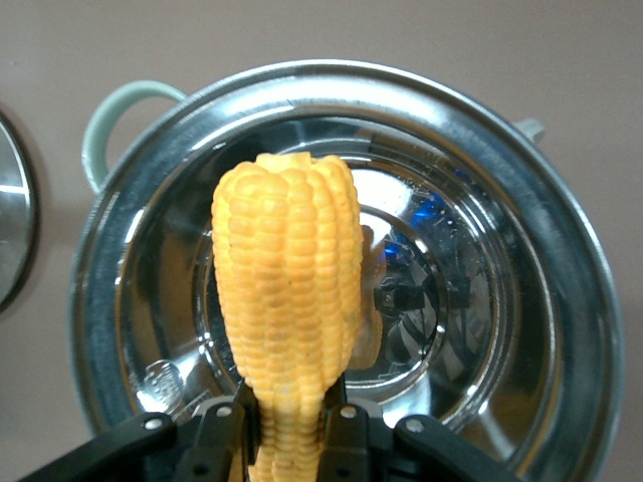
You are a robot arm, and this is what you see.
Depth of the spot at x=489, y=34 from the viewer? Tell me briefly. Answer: It's 0.263 m away.
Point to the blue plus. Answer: This photo doesn't show any blue plus.
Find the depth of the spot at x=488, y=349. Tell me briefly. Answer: Approximately 0.215 m.
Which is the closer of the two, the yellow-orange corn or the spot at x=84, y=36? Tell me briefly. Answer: The yellow-orange corn sits closer.
